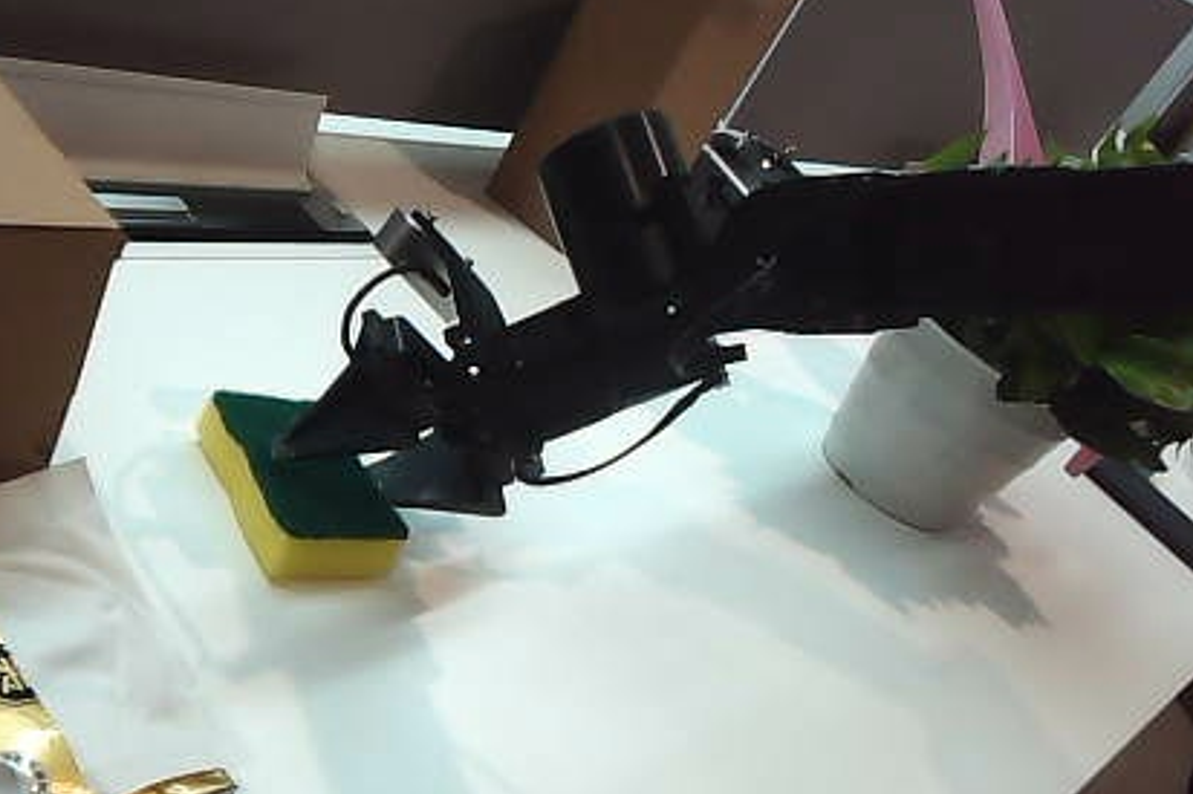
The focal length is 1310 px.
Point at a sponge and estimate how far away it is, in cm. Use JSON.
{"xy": [319, 518], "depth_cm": 60.7}
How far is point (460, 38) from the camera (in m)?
1.031
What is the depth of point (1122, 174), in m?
0.436
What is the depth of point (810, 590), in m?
0.831
